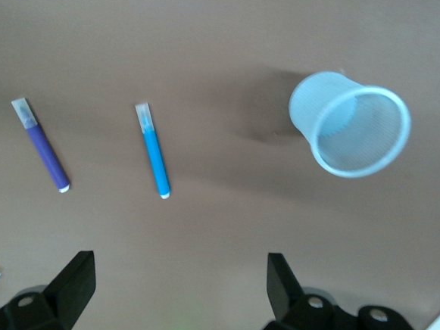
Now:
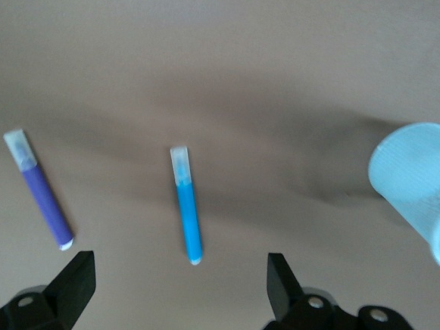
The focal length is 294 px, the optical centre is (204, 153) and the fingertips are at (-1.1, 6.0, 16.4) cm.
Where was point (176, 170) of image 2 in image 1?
[141, 120]
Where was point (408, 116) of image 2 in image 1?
[311, 68]
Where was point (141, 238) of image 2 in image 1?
[121, 180]
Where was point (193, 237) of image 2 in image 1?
[161, 176]
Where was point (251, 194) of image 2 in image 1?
[202, 138]
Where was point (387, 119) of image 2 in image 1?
[296, 71]
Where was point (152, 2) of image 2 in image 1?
out of view
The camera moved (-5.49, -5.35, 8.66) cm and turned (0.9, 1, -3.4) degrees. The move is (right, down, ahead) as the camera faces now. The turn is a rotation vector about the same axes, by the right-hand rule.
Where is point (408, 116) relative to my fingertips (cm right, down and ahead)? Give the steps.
Match in image 1: (311, 68)
Lens distortion: small
With the camera's turn undone = (311, 68) rotated by (-0.9, -1, 3.4) degrees = (309, 80)
Parallax in x = 309 - 408 = -99 px
Pixels from centre = 309 - 204 = 105 px
Depth = (focal length × move right - pixels from centre × move ahead) / parallax = (294 × (-5.49) - 105 × 8.66) / (-99) = (-1614.06 - 909.3) / (-99) = -2523.36 / (-99) = 25.5 cm
Right of the camera ≈ 18.0 cm
Down from the camera ≈ -3.2 cm
From the fingertips = (right, down, depth) - fingertips = (18.0, -3.2, 25.5) - (-1.1, 6.0, 16.4) = (19.1, -9.2, 9.1) cm
Between the fingers? no
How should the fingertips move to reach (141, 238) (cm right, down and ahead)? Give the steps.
Match in image 1: (121, 180)
Lens distortion: small
With the camera's turn undone = (121, 180) rotated by (-0.9, -1, 3.4) degrees = (114, 180)
Parallax in y = 180 - 238 = -58 px
Pixels from centre = 180 - 153 = 27 px
Depth = (focal length × move down - pixels from centre × move ahead) / parallax = (294 × (-5.35) - 27 × 8.66) / (-58) = (-1572.9 - 233.82) / (-58) = -1806.72 / (-58) = 31.2 cm
Right of the camera = (x - centre x) × depth / focal length = (141 - 204) × 31.2 / 294 = -6.7 cm
Down from the camera = (y - centre y) × depth / focal length = (238 - 153) × 31.2 / 294 = 9.0 cm
From the fingertips = (right, down, depth) - fingertips = (-6.7, 9.0, 31.2) - (-1.1, 6.0, 16.4) = (-5.6, 3.0, 14.8) cm
Between the fingers? no
